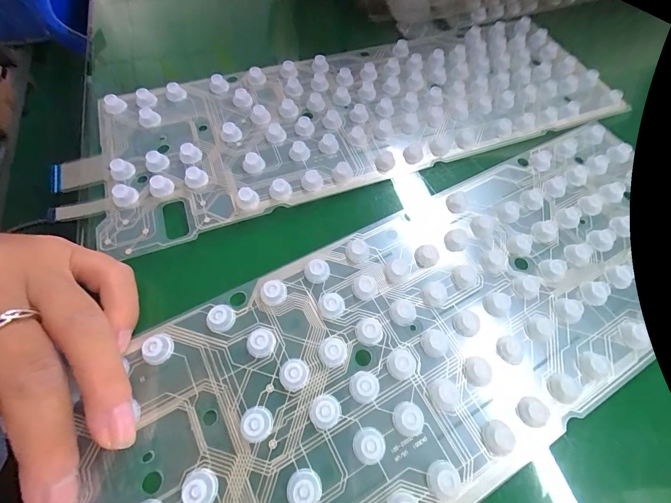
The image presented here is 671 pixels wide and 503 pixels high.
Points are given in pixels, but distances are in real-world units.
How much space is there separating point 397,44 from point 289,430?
25.2 cm

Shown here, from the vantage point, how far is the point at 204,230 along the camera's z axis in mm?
162

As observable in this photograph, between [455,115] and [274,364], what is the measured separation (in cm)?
18.6

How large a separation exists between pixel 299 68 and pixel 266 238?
0.128 meters

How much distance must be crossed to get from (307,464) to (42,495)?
8.6 cm

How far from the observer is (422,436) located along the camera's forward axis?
124mm

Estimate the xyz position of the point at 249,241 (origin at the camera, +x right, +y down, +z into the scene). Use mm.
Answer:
(-48, -5, 172)

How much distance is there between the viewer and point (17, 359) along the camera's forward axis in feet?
0.336

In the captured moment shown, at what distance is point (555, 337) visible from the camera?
14.4cm

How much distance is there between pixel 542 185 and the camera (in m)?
0.181

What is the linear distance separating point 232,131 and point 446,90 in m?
0.145

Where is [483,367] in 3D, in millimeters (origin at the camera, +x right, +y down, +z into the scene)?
(65, 51, 137)

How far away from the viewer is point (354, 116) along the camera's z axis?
19.7cm

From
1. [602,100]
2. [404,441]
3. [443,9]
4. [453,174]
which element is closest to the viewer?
[404,441]

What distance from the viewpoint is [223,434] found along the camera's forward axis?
0.122 metres

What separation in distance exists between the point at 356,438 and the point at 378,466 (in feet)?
0.041

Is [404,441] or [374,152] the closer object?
[404,441]

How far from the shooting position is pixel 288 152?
0.600 ft

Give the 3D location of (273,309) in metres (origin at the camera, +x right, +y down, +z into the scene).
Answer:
(-0.029, 0.027, 0.144)

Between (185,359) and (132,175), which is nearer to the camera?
(185,359)

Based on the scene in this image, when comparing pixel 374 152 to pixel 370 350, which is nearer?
pixel 370 350

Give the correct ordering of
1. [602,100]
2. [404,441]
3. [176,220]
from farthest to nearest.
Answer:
[602,100] → [176,220] → [404,441]

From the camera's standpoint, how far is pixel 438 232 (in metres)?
0.167
